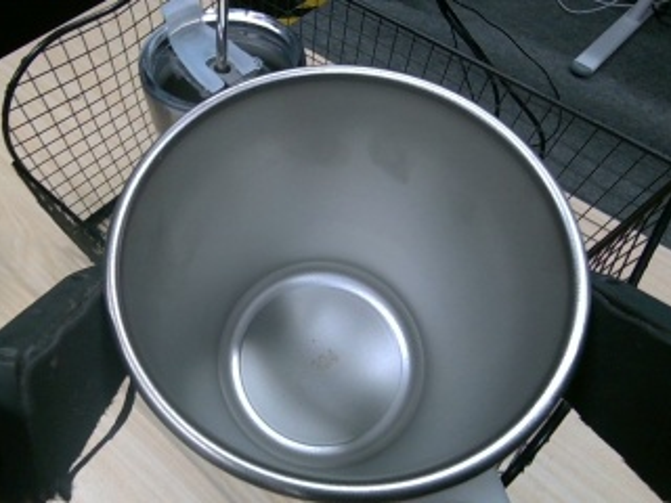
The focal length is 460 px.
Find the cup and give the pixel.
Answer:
(342,198)

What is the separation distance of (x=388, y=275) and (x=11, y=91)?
0.876 ft

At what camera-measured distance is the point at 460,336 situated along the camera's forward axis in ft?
0.344

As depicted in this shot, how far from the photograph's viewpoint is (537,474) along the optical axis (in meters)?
0.314

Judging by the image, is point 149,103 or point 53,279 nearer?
point 149,103

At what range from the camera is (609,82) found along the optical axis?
4.976 ft

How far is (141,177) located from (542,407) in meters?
0.077

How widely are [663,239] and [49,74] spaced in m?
1.384

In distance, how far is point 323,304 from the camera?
12.7cm

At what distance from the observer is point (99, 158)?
0.407 meters

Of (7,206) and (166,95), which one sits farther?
(7,206)

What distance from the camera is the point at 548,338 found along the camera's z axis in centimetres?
8.4

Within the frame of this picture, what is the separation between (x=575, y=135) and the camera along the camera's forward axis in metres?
1.395

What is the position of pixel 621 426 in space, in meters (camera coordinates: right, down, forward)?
(0.046, 0.028, 0.077)

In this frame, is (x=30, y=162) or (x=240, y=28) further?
(x=30, y=162)

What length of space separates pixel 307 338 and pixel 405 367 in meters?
0.026

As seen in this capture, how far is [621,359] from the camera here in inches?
2.97

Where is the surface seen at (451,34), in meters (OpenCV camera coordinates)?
(0.385, -0.727, 1.561)

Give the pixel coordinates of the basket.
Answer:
[49,116]
